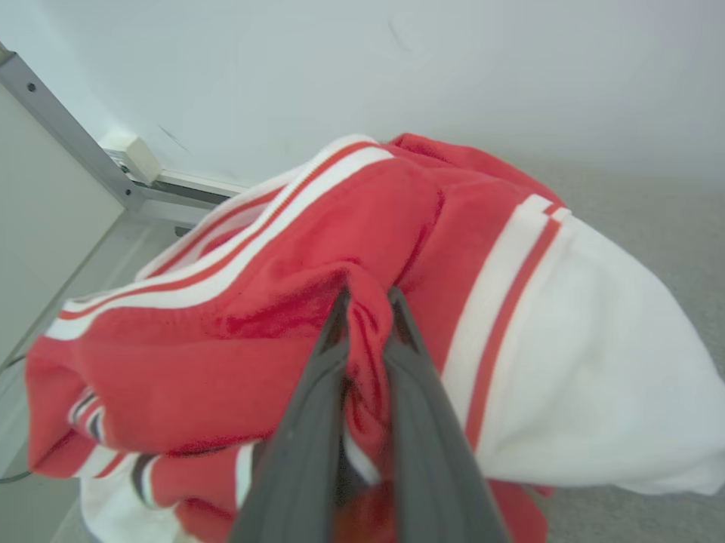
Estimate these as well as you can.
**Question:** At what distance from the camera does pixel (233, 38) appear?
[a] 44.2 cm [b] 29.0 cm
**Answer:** a

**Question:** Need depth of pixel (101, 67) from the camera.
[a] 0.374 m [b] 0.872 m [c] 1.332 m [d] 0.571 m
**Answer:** d

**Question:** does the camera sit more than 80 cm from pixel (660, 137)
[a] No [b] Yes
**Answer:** a

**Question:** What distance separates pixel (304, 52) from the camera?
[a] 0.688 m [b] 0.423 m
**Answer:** b

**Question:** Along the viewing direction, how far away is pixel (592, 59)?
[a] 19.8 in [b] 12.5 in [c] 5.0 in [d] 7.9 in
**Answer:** b

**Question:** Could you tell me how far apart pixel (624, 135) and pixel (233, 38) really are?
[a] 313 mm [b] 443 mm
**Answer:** b

